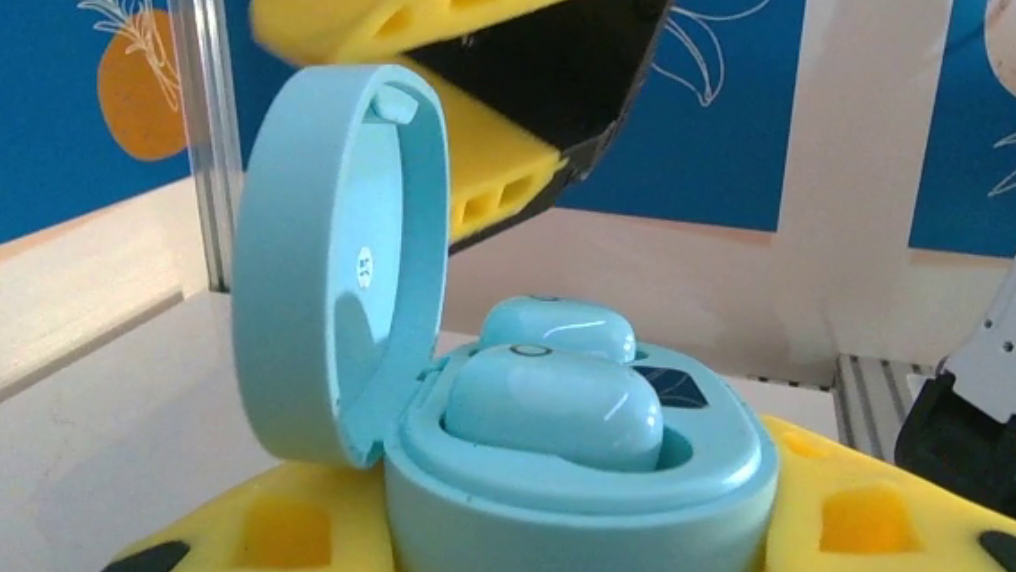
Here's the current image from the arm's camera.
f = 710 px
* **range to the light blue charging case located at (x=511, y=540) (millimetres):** 57
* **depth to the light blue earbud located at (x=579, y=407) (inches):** 3
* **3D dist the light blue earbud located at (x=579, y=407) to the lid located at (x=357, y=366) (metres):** 0.03
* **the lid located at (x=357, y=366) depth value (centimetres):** 8
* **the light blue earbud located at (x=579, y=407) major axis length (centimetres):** 2
